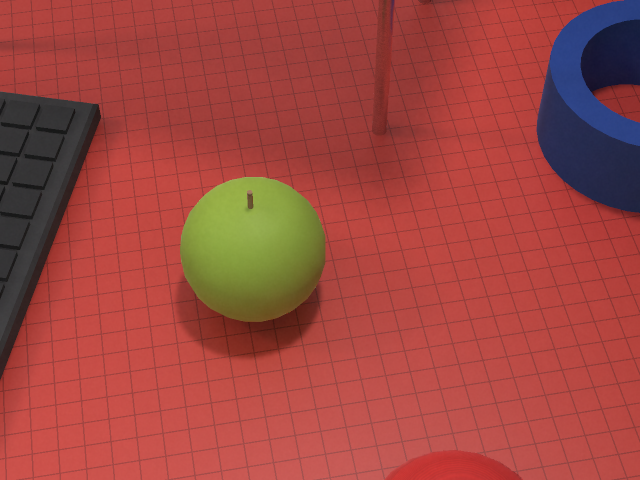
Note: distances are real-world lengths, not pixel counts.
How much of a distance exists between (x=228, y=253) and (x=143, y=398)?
7.9 centimetres

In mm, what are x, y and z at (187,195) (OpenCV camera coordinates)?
(-68, -23, 636)

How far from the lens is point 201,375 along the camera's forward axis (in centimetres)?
57.1

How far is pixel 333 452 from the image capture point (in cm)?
54.7

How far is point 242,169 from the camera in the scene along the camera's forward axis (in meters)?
0.65

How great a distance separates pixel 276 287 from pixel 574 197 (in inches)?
7.00

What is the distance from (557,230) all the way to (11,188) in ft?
0.89

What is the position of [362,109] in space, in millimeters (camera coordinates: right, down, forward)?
(23, -71, 673)

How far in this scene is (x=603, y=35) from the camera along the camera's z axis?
0.65 m

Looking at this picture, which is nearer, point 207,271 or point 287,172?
point 207,271

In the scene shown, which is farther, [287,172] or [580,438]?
[287,172]

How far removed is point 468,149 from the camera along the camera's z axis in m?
0.66

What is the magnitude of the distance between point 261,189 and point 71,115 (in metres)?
0.14

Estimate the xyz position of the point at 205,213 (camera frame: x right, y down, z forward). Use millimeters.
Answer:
(-51, -12, 556)

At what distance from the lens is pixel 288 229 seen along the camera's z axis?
0.55 meters

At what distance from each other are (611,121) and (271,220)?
178mm

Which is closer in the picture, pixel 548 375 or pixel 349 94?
pixel 548 375

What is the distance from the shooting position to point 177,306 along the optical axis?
1.949 ft

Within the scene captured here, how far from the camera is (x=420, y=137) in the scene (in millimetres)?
661

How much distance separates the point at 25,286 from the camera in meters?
0.58

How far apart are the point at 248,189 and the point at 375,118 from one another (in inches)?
4.67
